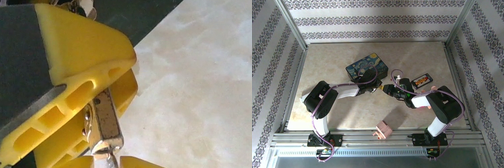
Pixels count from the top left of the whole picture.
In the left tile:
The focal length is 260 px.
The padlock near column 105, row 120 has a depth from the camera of 4 inches.
